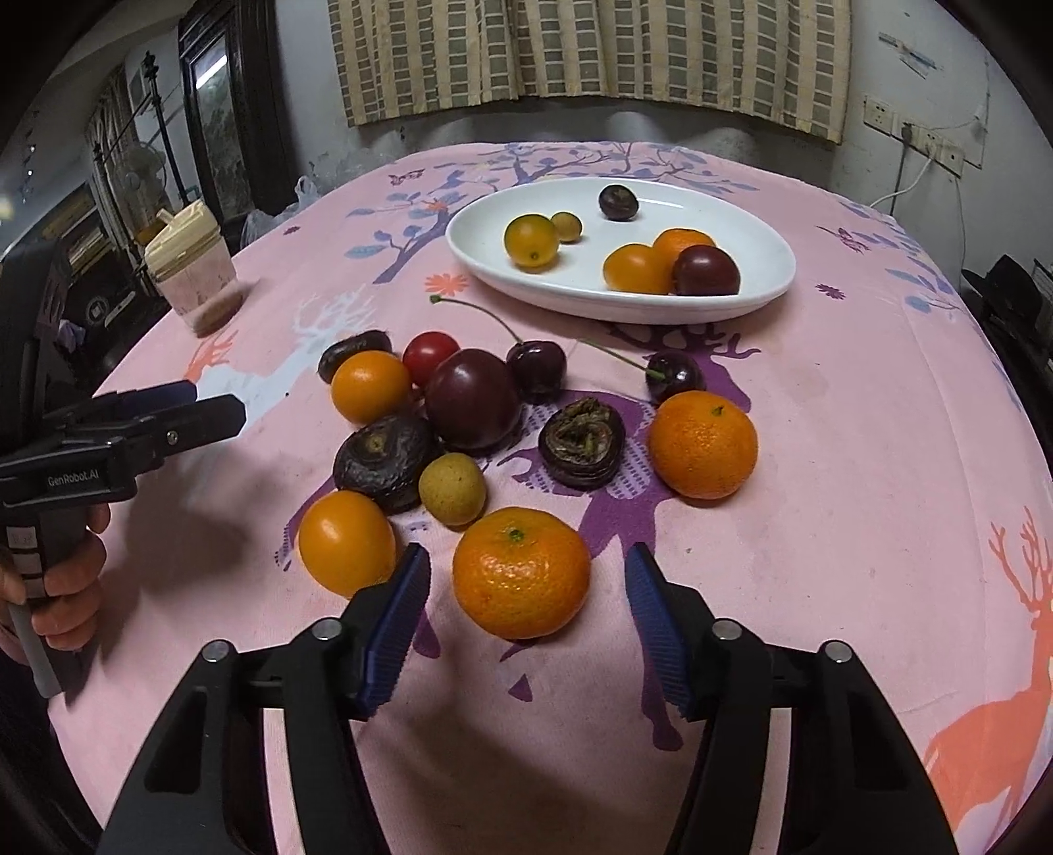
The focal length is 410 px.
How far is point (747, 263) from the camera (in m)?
0.251
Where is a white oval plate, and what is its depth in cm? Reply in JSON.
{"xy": [756, 262], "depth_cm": 24.6}
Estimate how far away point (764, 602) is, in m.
0.118
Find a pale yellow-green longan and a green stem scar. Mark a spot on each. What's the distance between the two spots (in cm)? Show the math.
Pale yellow-green longan: at (453, 488), depth ≈ 13.9 cm
Green stem scar: at (516, 536), depth ≈ 11.5 cm
Offset across the image ≈ 2.5 cm
Depth offset = 13.9 − 11.5 = 2.4 cm
Straight-line distance = √(offset across the image² + depth offset²) = √(2.5² + 2.4²) = 3.5 cm
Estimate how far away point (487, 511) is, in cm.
15.6
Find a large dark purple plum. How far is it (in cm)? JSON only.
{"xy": [471, 398], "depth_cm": 15.4}
